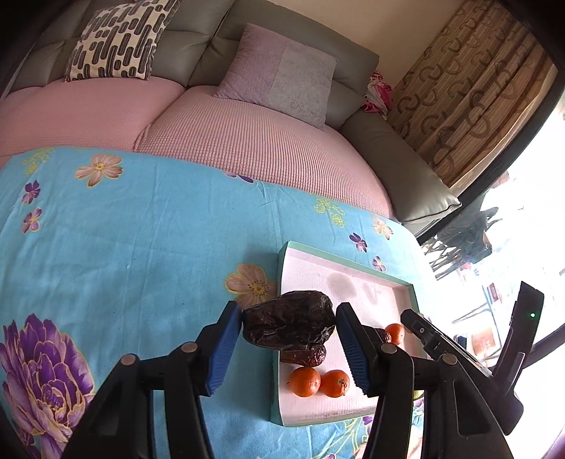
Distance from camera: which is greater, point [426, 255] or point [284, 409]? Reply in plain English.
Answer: I'd go with point [426, 255].
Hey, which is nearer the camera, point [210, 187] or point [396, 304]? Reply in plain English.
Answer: Point [210, 187] is nearer the lens.
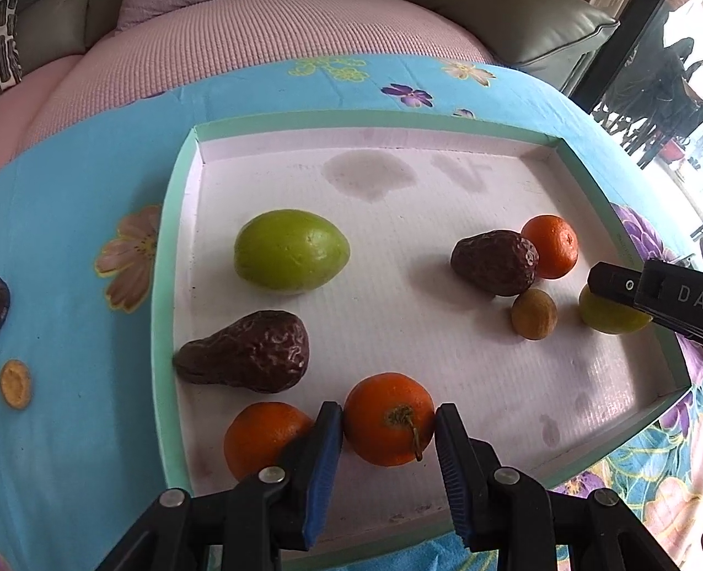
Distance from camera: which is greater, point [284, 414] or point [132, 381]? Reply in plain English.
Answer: I'd go with point [132, 381].
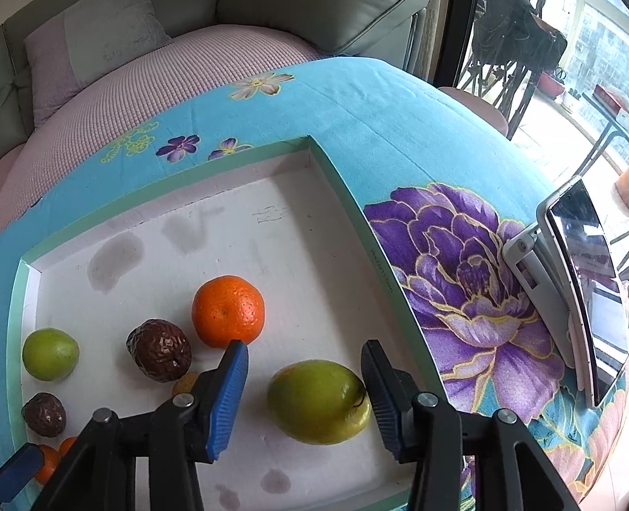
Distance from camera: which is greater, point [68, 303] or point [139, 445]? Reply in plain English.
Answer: I'd go with point [68, 303].
